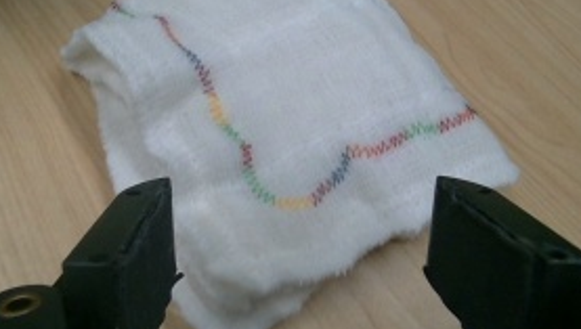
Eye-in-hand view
(1) If you measured straight from pixel (361, 206) to pixel (334, 151) with a ruler, what would you get?
(A) 2 cm
(B) 4 cm
Solution: A
(2) What's the depth to pixel (334, 151)?
(A) 9 cm
(B) 17 cm
(C) 5 cm
(D) 3 cm
Solution: B
(3) Depth estimate for pixel (194, 5), please.
(A) 18 cm
(B) 58 cm
(C) 104 cm
(D) 32 cm
Solution: A
(4) In this picture, how far from the camera is pixel (496, 53)?
(A) 51 cm
(B) 24 cm
(C) 109 cm
Solution: B
